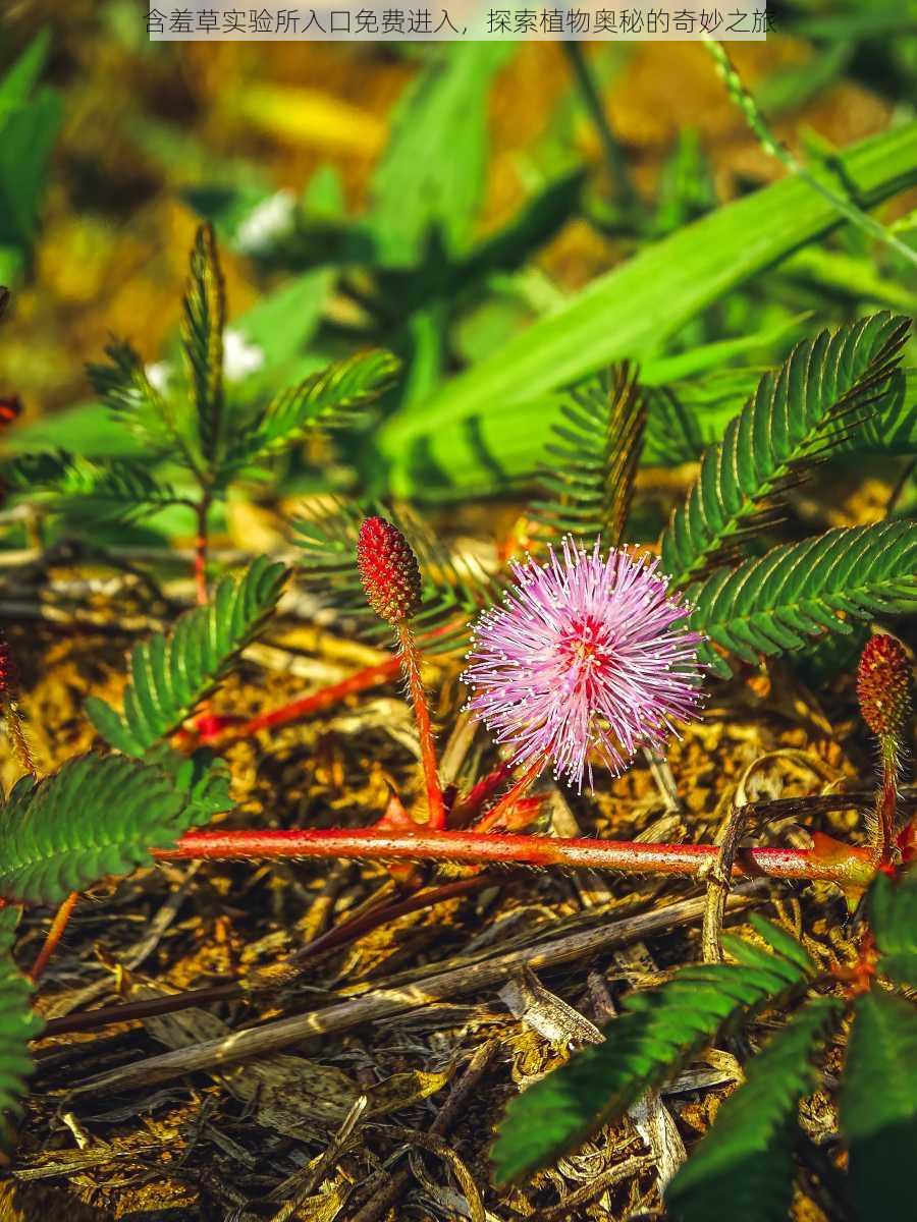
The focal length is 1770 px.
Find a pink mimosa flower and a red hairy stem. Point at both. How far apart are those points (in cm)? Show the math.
Pink mimosa flower: pixel (583, 662), depth ≈ 14.1 cm
Red hairy stem: pixel (530, 853), depth ≈ 14.4 cm
Offset across the image ≈ 1.6 cm
Depth offset = 14.4 − 14.1 = 0.3 cm
Total distance = √(offset across the image² + depth offset²) = √(1.6² + 0.3²) = 1.6 cm
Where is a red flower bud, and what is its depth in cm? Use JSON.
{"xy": [387, 570], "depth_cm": 13.8}
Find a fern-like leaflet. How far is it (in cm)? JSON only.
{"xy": [642, 1051], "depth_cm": 12.1}
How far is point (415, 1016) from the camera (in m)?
0.152
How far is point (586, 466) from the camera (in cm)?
15.9
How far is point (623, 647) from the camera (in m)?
0.141
